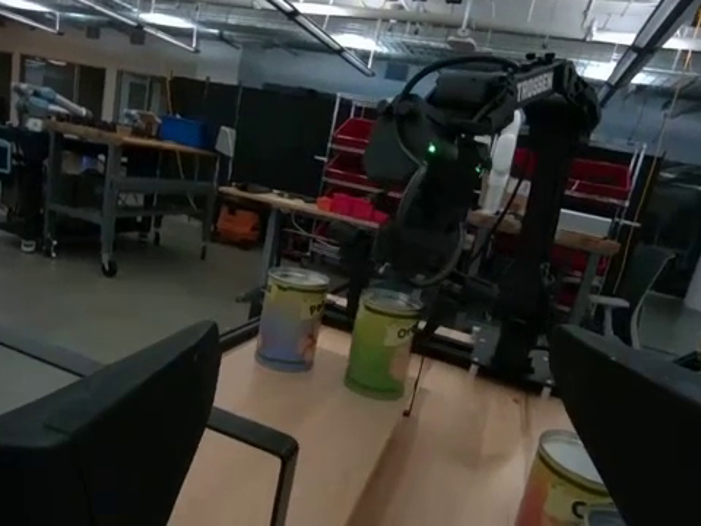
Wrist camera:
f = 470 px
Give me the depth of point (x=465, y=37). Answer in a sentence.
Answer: The depth is 4.62 m.
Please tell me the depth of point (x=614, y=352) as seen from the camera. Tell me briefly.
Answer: Around 0.09 m.
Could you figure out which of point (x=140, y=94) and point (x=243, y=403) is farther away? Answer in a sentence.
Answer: Point (x=140, y=94) lies farther out.
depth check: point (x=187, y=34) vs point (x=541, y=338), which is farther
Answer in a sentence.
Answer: Point (x=187, y=34) is deeper.
